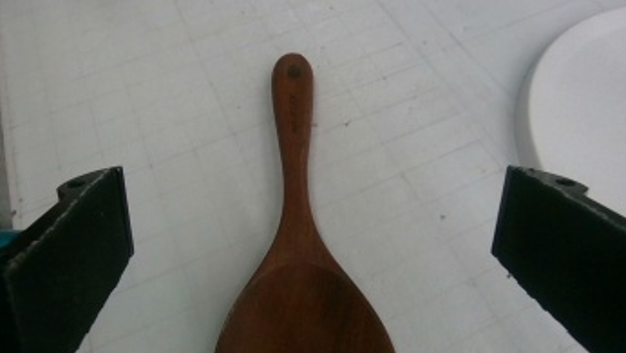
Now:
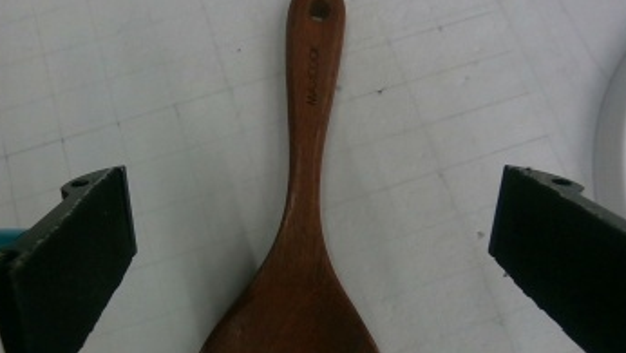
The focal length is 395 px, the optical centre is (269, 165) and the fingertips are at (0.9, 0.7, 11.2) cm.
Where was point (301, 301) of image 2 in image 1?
[303, 274]
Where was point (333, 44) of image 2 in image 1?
[306, 93]
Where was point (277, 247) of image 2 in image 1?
[279, 234]
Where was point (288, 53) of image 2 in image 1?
[274, 103]
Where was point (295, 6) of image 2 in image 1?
[276, 72]
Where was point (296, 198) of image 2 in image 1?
[289, 195]
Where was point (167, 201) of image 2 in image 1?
[190, 218]
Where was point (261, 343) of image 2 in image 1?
[275, 313]
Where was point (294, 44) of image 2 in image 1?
[277, 95]
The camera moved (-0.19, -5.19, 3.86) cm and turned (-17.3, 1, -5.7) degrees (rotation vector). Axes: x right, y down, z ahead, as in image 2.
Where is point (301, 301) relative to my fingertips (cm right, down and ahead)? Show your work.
Same point in image 1: (303, 274)
Lens distortion: small
Without the rotation = (303, 274) rotated by (17.3, -1, 5.7) degrees = (290, 155)
Disparity in y = 155 - 301 = -146 px
Pixels from centre = 155 - 165 = -10 px
Depth = (focal length · move down - pixels from centre · move ahead) / disparity = (395 · (-5.19) - (-10) · 3.86) / (-146) = (-2050.05 - (-38.6)) / (-146) = -2011.45 / (-146) = 13.8 cm
Right of the camera = (x - centre x) · depth / focal length = (301 - 269) · 13.8 / 395 = 1.1 cm
Down from the camera = (y - centre y) · depth / focal length = (301 - 165) · 13.8 / 395 = 4.8 cm
From the fingertips = (right, down, depth) - fingertips = (1.1, 4.8, 13.8) - (0.9, 0.7, 11.2) = (0.2, 4.1, 2.6) cm
Between the fingers? no
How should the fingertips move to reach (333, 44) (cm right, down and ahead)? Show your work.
Same point in image 1: (306, 93)
Lens distortion: small
Without the rotation = (306, 93) rotated by (17.3, -1, 5.7) degrees = (317, -37)
Disparity in y = -37 - 44 = -81 px
Pixels from centre = -37 - 165 = -202 px
Depth = (focal length · move down - pixels from centre · move ahead) / disparity = (395 · (-5.19) - (-202) · 3.86) / (-81) = (-2050.05 - (-779.72)) / (-81) = -1270.33 / (-81) = 15.7 cm
Right of the camera = (x - centre x) · depth / focal length = (333 - 269) · 15.7 / 395 = 2.5 cm
Down from the camera = (y - centre y) · depth / focal length = (44 - 165) · 15.7 / 395 = -4.8 cm
From the fingertips = (right, down, depth) - fingertips = (2.5, -4.8, 15.7) - (0.9, 0.7, 11.2) = (1.6, -5.5, 4.5) cm
Between the fingers? no
